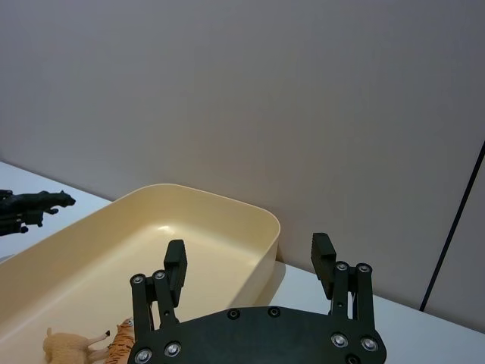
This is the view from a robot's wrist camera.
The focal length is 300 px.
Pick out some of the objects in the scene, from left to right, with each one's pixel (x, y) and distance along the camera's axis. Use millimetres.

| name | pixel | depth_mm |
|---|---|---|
| tan lion figurine | [59, 348] | 288 |
| beige plastic bin | [76, 280] | 398 |

